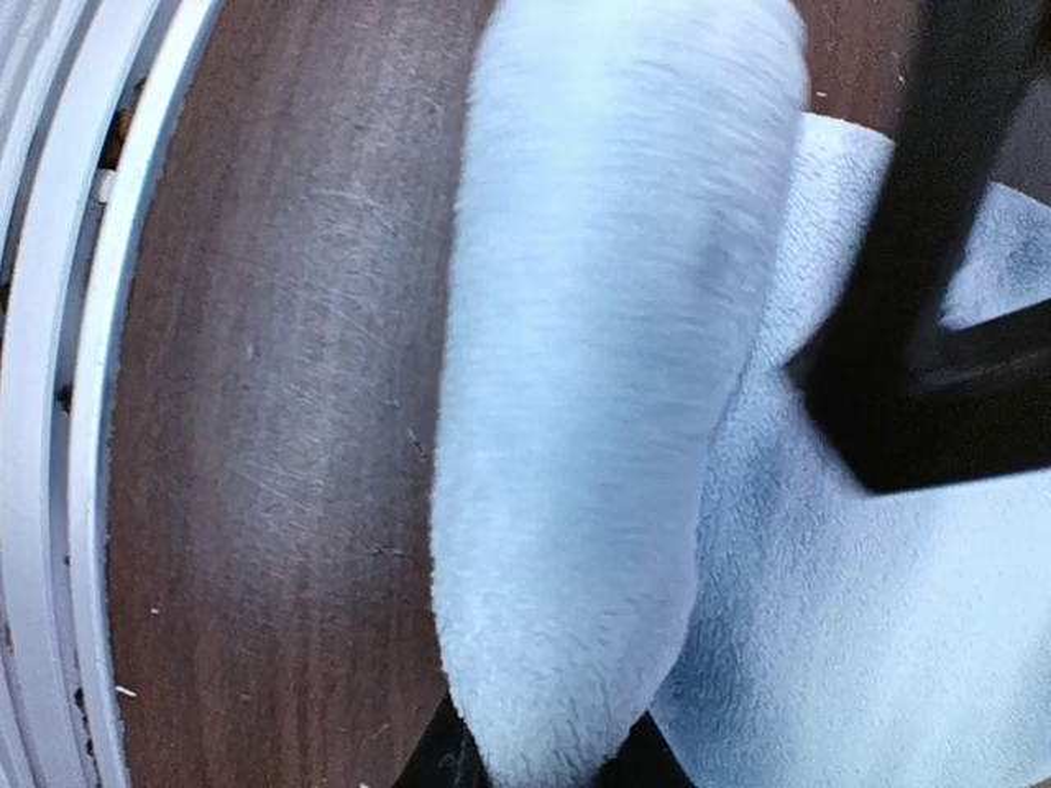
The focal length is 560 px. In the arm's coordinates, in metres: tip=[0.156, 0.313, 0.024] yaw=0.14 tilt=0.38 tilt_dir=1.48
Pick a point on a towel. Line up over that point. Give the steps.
Towel: at (608, 412)
Spot straight below the gripper: (535, 650)
Error right in the image ≈ 0.009 m
Error up in the image ≈ 0.052 m
Image right, in the arm's axes = (cos(yaw), sin(yaw)) = (cos(0.14), sin(0.14)) = (0.990, 0.140)
Image up, in the arm's axes = (-sin(yaw), cos(yaw)) = (-0.140, 0.990)
Move = error right · image right + error up · image up = 0.009 · (0.990, 0.140) + 0.052 · (-0.140, 0.990) = (0.002, 0.053) m
Goal = tip + move = (0.156, 0.313) + (0.002, 0.053) = (0.158, 0.366) m
Length of the move = √(0.002² + 0.053²) = 0.053 m
Lined up already (within 0.02 m)? 0.053 ≥ 0.02, so no
